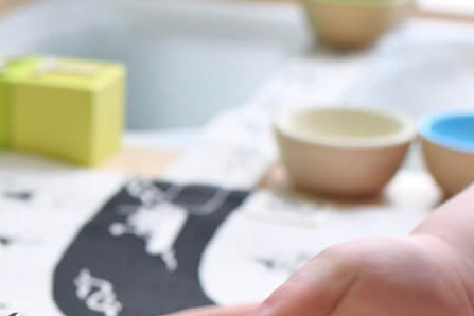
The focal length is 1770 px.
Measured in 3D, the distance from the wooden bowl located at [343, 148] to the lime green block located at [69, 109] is 13 cm.
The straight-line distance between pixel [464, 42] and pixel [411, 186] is 25 cm.
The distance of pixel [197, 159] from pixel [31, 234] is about 12 cm.
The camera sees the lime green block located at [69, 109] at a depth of 81 cm.
